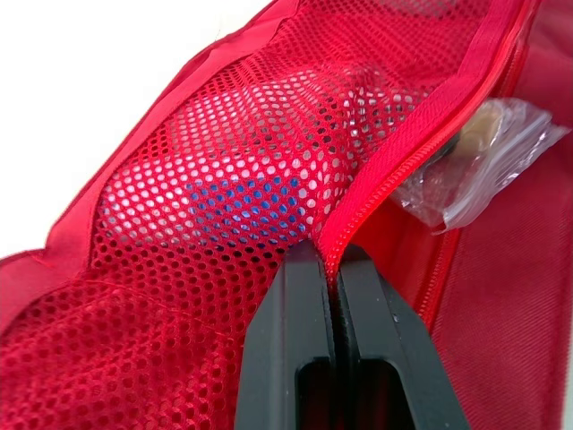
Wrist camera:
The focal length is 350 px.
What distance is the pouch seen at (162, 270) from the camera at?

0.110 meters

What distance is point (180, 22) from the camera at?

0.243 meters

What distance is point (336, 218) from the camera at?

0.091 meters

